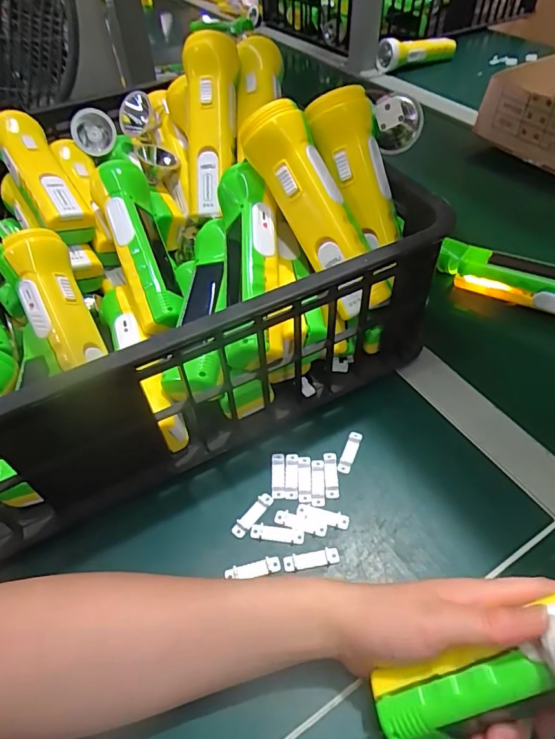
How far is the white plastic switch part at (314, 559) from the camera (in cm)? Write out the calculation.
Edge pixels: (283, 565), (339, 554)
Physical size: about 3.8 cm
Size in pixels = sqrt((339 - 283)^2 + (565 - 554)^2) = 57 px
Focal length: about 470 px
Distance from the camera = focal length * physical size / size in pixels = 470 * 3.8 / 57 = 31.3 cm
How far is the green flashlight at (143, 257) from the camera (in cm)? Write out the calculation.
Edge pixels: (110, 159), (173, 328)
Physical size: about 16.0 cm
Size in pixels = sqrt((173 - 110)^2 + (328 - 159)^2) = 180 px
Distance from the camera = focal length * physical size / size in pixels = 470 * 16.0 / 180 = 41.8 cm
